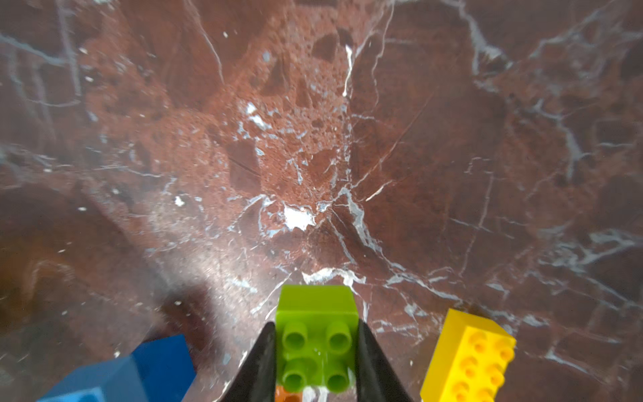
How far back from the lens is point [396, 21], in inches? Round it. Roughly 5 inches.
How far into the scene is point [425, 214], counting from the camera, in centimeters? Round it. The camera is 15 centimeters from point [425, 214].
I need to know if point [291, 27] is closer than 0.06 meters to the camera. No.
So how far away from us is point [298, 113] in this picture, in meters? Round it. 0.14 meters or so.
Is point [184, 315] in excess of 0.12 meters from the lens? Yes.
